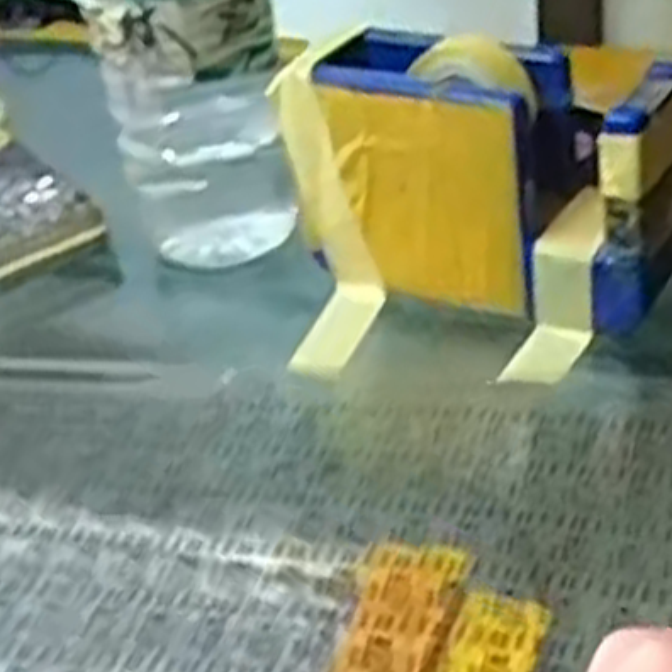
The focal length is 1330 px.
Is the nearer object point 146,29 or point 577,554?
point 577,554

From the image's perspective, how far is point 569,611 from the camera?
33.8cm

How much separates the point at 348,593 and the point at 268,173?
0.224 meters

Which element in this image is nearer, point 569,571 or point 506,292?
point 569,571

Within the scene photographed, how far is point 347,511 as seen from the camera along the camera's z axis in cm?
37.8

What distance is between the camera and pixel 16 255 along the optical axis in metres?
0.523

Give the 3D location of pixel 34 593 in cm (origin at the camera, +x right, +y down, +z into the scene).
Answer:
(-8.2, 7.0, 36.8)

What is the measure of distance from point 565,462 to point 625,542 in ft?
0.122

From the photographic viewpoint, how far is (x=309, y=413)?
1.398 ft

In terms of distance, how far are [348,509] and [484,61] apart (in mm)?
157

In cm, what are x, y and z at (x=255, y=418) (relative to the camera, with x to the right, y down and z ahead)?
(-2.6, 2.6, 42.9)

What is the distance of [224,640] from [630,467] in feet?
0.415

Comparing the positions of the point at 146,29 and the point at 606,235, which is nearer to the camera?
the point at 606,235

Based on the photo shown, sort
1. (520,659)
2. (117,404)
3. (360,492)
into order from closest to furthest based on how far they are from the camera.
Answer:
(520,659), (360,492), (117,404)

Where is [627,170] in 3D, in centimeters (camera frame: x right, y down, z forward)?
(8.9, -5.1, 40.3)

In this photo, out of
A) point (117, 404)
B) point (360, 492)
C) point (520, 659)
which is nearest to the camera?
point (520, 659)

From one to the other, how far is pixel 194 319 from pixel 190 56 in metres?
0.127

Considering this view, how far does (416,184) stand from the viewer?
452 mm

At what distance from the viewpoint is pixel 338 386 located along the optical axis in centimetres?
43.4

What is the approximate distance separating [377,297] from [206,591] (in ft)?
0.517

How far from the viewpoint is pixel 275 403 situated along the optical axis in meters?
0.434

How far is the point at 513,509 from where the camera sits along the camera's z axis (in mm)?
369

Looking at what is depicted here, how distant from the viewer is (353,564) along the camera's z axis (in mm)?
360
